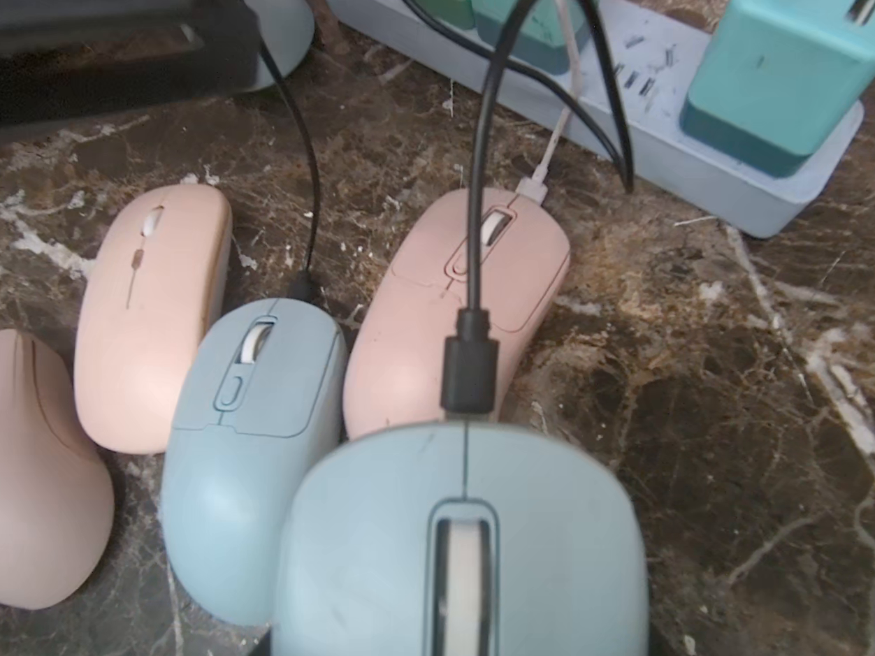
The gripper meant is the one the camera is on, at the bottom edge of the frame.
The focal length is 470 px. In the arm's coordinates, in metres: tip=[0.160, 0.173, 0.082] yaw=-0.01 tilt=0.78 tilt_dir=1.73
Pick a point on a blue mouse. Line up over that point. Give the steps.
Blue mouse: at (258, 422)
Spot straight below the gripper: (460, 624)
Gap right in the picture ~ -0.073 m
Gap up in the picture ~ 0.046 m
Picture right, in the arm's axes = (cos(yaw), sin(yaw)) = (cos(-0.01), sin(-0.01)) = (1.000, -0.010)
Picture up, in the arm's axes = (-sin(yaw), cos(yaw)) = (0.010, 1.000)
Move = gap right * picture right + gap up * picture up = -0.073 * (1.000, -0.010) + 0.046 * (0.010, 1.000) = (-0.073, 0.047) m
New position = tip + move = (0.160, 0.173) + (-0.073, 0.047) = (0.087, 0.220) m
Distance to move = sqrt((-0.073)**2 + 0.047**2) = 0.087 m
Lined up before moving (within 0.02 m)? 0.087 >= 0.02, so no
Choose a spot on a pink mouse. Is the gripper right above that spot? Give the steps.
Pink mouse: at (393, 378)
Spot straight below the gripper: (460, 624)
Gap right in the picture ~ -0.029 m
Gap up in the picture ~ 0.059 m
Picture right, in the arm's axes = (cos(yaw), sin(yaw)) = (cos(-0.01), sin(-0.01)) = (1.000, -0.010)
Picture up, in the arm's axes = (-sin(yaw), cos(yaw)) = (0.010, 1.000)
Move = gap right * picture right + gap up * picture up = -0.029 * (1.000, -0.010) + 0.059 * (0.010, 1.000) = (-0.028, 0.059) m
New position = tip + move = (0.160, 0.173) + (-0.028, 0.059) = (0.132, 0.232) m
Distance to move = sqrt((-0.028)**2 + 0.059**2) = 0.065 m
Lined up (within 0.02 m)? 0.065 >= 0.02, so no
